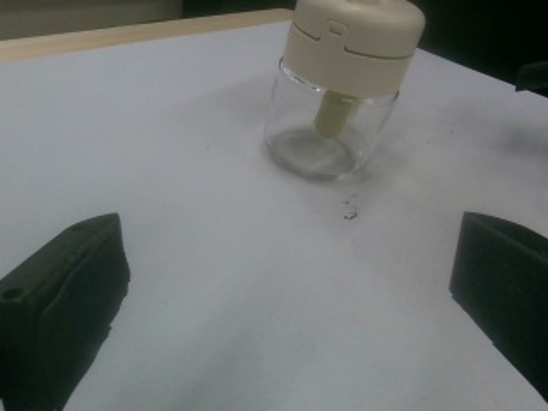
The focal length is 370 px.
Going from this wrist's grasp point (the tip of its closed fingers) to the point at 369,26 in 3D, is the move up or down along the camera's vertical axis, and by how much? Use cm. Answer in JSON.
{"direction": "up", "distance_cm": 10.3}

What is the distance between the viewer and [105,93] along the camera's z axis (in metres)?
0.302

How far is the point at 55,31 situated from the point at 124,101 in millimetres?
1371

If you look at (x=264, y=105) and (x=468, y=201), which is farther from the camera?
(x=264, y=105)

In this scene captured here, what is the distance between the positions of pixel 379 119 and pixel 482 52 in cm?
51.4

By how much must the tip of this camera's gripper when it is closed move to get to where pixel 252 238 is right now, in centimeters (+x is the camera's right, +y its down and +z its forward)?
(-1.6, 1.3, 10.4)

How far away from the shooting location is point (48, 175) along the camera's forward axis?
21.8cm

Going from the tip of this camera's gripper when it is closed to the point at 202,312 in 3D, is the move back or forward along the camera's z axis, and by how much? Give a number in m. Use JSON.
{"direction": "forward", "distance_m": 0.062}

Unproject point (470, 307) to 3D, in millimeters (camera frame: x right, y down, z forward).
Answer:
(46, 24, 89)

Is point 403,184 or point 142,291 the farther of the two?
point 403,184

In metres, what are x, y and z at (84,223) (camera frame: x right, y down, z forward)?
(-0.043, 0.004, 0.081)

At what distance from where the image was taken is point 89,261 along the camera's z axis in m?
0.071

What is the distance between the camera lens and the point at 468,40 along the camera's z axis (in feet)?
2.086

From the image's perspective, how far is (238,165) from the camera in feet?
0.879

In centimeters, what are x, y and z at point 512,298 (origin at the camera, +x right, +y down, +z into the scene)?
(4.8, 1.9, 7.8)

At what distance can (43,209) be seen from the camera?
19.8 cm

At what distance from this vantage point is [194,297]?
18.0cm

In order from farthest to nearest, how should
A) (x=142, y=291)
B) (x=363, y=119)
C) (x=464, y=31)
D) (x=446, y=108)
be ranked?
(x=464, y=31) → (x=446, y=108) → (x=363, y=119) → (x=142, y=291)

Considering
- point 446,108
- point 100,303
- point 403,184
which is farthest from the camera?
point 446,108

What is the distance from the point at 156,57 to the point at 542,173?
389 millimetres

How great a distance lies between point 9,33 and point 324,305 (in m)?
1.528

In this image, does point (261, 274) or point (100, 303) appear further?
point (261, 274)

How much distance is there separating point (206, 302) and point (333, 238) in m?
0.091

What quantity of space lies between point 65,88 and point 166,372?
0.839 ft

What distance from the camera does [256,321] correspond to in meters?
0.178

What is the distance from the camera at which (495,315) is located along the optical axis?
0.082 meters

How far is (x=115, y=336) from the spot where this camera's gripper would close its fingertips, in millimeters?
98
